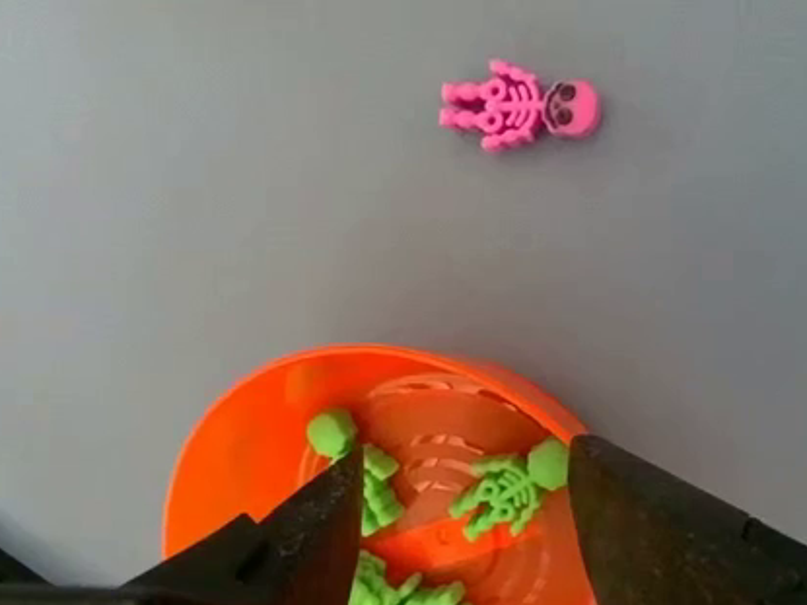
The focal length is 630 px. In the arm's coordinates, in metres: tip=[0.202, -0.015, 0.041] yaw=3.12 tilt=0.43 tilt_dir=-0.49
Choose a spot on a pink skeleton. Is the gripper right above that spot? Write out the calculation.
Pink skeleton: pixel (520, 107)
Where the gripper would land: (518, 402)
Offset right in the picture ≈ 0.001 m
Offset up in the picture ≈ 0.068 m
Picture right, in the arm's axes = (cos(yaw), sin(yaw)) = (cos(3.12), sin(3.12)) = (-1.000, 0.022)
Picture up, in the arm's axes = (-sin(yaw), cos(yaw)) = (-0.022, -1.000)
Move = offset right × picture right + offset up × picture up = 0.001 × (-1.000, 0.022) + 0.068 × (-0.022, -1.000) = (-0.002, -0.068) m
New position = tip + move = (0.202, -0.015) + (-0.002, -0.068) = (0.200, -0.083) m
Length of the move = √((-0.002)² + (-0.068)²) = 0.068 m
Lined up (within 0.02 m)? 0.068 ≥ 0.02, so no
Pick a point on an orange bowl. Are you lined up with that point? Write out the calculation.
Orange bowl: pixel (255, 421)
Where the gripper would land: (518, 402)
Offset right in the picture ≈ -0.064 m
Offset up in the picture ≈ -0.005 m
Picture right, in the arm's axes = (cos(yaw), sin(yaw)) = (cos(3.12), sin(3.12)) = (-1.000, 0.022)
Picture up, in the arm's axes = (-sin(yaw), cos(yaw)) = (-0.022, -1.000)
Move = offset right × picture right + offset up × picture up = -0.064 × (-1.000, 0.022) + (-0.005) × (-0.022, -1.000) = (0.064, 0.004) m
New position = tip + move = (0.202, -0.015) + (0.064, 0.004) = (0.266, -0.011) m
Length of the move = √(0.064² + 0.004²) = 0.064 m
Lined up (within 0.02 m)? 0.064 ≥ 0.02, so no
